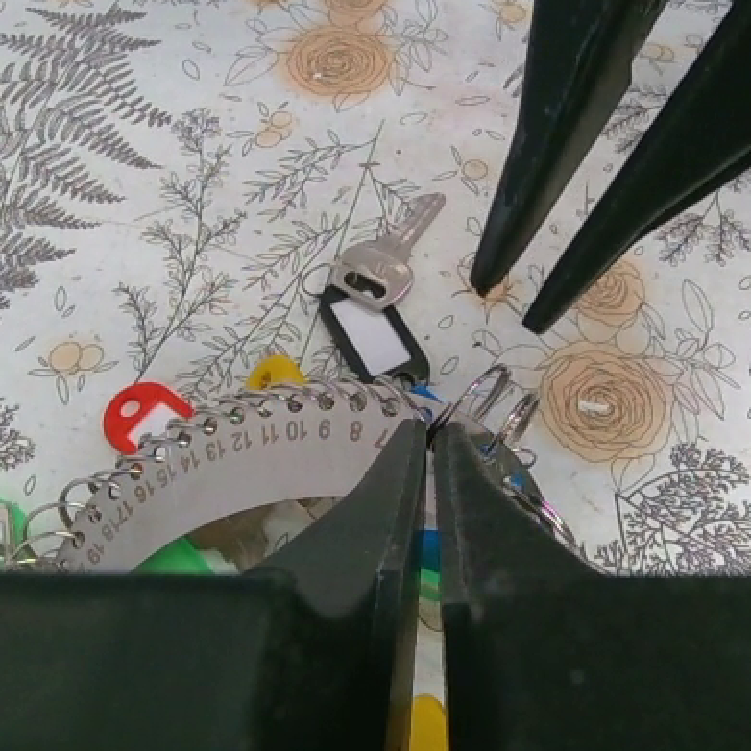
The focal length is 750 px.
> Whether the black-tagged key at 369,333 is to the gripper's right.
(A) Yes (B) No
B
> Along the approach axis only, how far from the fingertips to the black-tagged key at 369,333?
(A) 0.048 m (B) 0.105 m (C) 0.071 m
C
